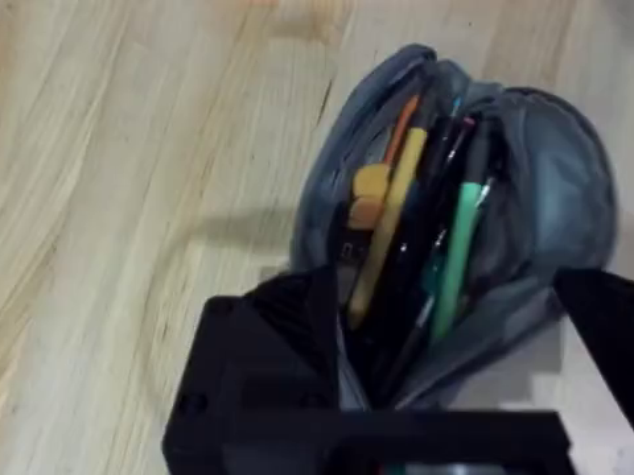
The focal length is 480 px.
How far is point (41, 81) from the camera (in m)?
0.308
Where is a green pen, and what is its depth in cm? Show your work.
Position in the image: (478, 180)
Edge pixels: (444, 335), (491, 121)
Apparent span = √((491 − 444)² + (335 − 121)²) = 219 px
Real span ≈ 11.5 cm
Depth = focal length × real span ÷ apparent span = 480 × 11.5 ÷ 219 = 25.2 cm
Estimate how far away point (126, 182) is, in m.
0.303
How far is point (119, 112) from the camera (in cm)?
30.6
